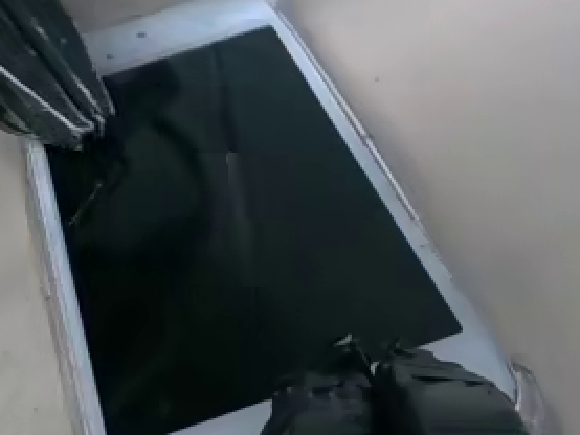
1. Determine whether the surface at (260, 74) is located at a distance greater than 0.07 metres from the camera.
yep
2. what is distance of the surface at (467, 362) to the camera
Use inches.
Approximately 4.1 inches.
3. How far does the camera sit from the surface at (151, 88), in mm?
145 millimetres, roughly.
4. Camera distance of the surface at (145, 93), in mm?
145 millimetres from the camera.
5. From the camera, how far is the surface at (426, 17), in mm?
Roughly 149 millimetres from the viewpoint.
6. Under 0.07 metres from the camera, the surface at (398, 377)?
nope
